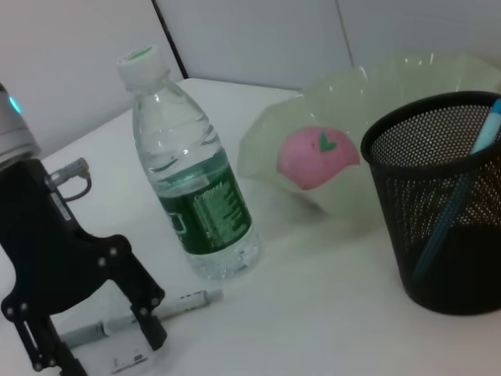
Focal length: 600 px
Is the bottle at [188, 195] more than 80 millimetres wide, edge to edge? Answer: no
Say which is more distant from the camera: the bottle at [188, 195] or the fruit plate at [421, 81]. Answer: The fruit plate, it's more distant.
Whats the length of the bottle at [188, 195]
Report lengths in millimetres. Answer: Maybe 179 millimetres.
Give the depth of the pen at [119, 325] relative to the camera. Report lengths in millimetres. Answer: Estimated at 455 millimetres.
